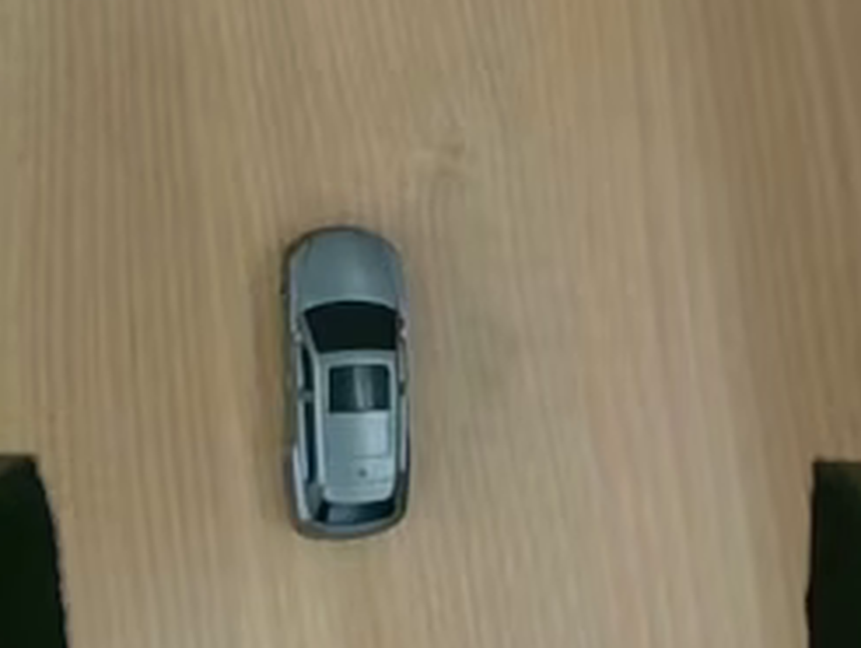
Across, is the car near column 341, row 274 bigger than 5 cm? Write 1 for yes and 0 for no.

0

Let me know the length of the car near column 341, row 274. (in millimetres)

approximately 67 mm

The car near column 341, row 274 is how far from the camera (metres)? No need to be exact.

approximately 0.30 m

